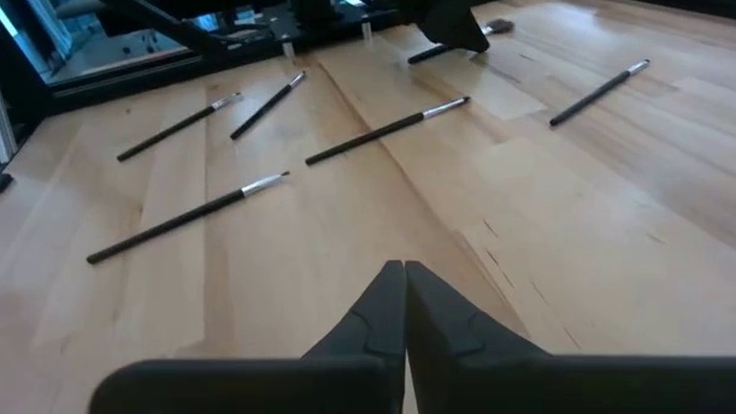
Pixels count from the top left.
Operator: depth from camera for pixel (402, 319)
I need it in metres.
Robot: Depth: 0.072 metres.
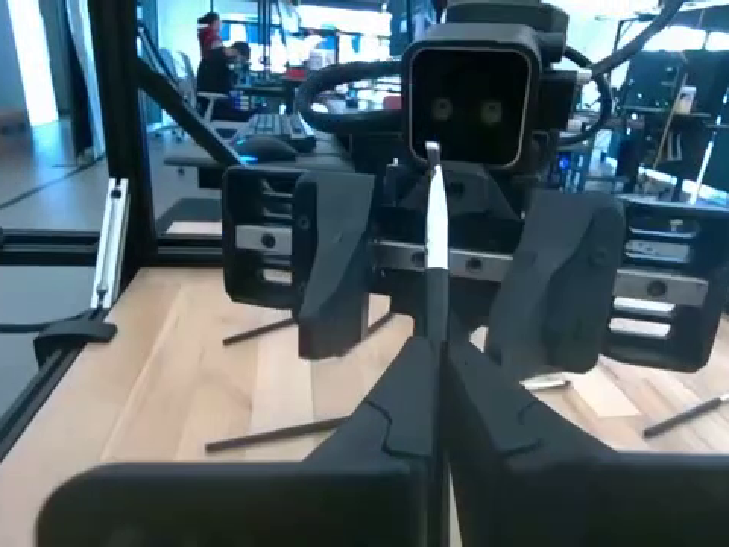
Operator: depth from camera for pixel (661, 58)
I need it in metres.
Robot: Depth: 3.986 metres.
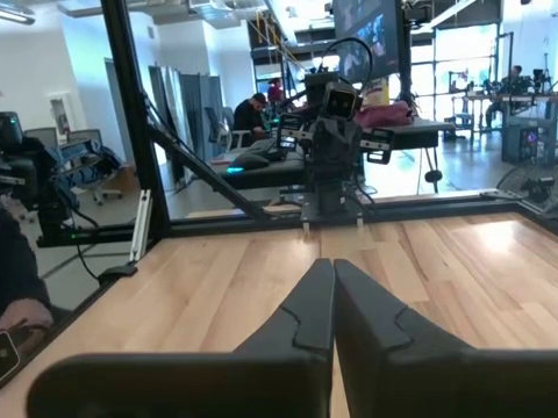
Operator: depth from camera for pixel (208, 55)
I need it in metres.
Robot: Depth: 4.629 metres.
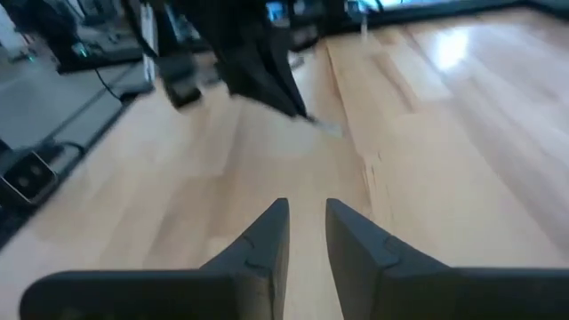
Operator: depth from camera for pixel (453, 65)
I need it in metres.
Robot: Depth: 0.414 metres.
